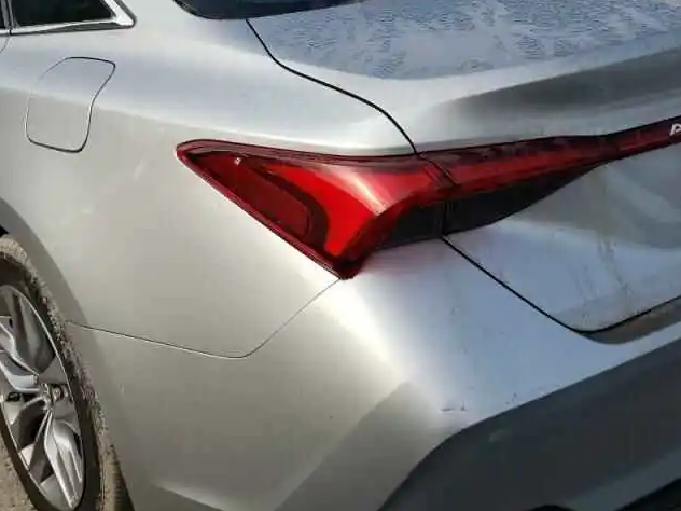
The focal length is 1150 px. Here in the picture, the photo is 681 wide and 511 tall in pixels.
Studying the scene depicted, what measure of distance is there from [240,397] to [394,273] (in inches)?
14.0

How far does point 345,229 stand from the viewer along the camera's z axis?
1.70 metres

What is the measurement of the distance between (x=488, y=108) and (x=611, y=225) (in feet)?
0.99

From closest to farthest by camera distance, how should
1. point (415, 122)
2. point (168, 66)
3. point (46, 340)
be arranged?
point (415, 122), point (168, 66), point (46, 340)

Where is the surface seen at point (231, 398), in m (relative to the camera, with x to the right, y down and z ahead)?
(-0.18, 0.23, 1.88)

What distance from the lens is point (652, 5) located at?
6.59 feet

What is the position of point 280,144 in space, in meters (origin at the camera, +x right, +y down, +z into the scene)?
(-0.09, -0.17, 1.77)

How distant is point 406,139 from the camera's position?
1676 mm

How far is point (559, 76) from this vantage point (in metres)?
1.75

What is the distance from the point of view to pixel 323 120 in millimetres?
1734

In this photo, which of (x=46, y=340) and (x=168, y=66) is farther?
(x=46, y=340)

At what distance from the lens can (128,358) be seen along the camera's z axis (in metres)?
2.07

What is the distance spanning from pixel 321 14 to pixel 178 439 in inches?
31.4

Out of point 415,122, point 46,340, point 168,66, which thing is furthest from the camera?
point 46,340

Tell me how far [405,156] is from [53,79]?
952 millimetres

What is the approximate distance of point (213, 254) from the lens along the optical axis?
6.10 feet

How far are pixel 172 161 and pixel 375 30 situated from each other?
412mm

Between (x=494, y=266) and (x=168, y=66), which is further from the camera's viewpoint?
(x=168, y=66)

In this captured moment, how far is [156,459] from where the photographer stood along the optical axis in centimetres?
210

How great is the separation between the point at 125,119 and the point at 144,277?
0.29 metres

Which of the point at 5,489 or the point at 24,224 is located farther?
the point at 5,489

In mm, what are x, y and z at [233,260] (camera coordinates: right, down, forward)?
(-169, 7, 1829)

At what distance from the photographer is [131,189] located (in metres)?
2.01
